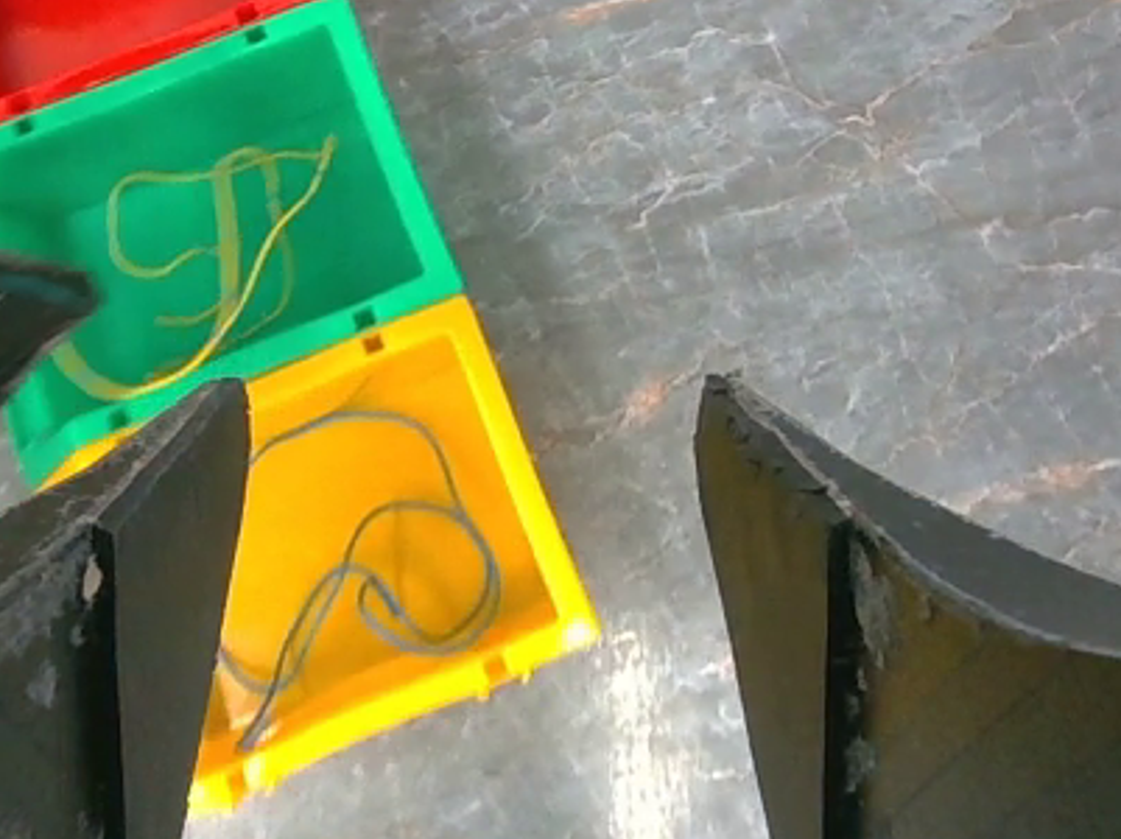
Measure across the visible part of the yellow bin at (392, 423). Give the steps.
Physical span: about 11.8 cm
Edge pixels: (258, 381), (402, 724)
Span in pixels = sqrt((402 - 258)^2 + (724 - 381)^2) = 372 px
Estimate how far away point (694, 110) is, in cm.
46.2
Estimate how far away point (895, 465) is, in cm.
42.7
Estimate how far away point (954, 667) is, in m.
0.071
